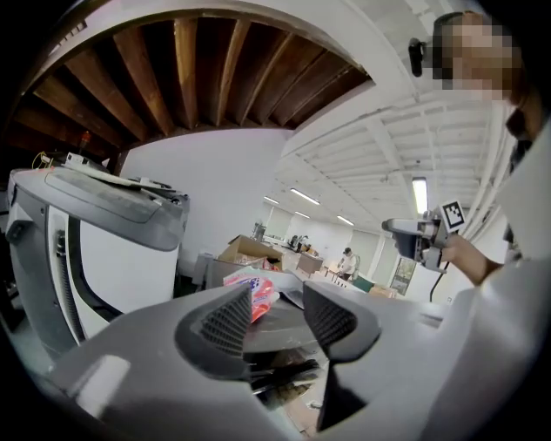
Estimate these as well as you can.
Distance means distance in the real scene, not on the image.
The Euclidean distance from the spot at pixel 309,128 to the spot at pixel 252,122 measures 0.69 metres.
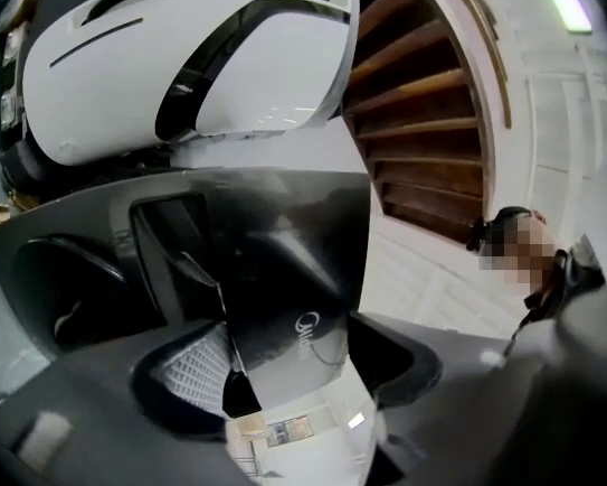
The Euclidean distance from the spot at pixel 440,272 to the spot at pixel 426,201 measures 0.68 metres.
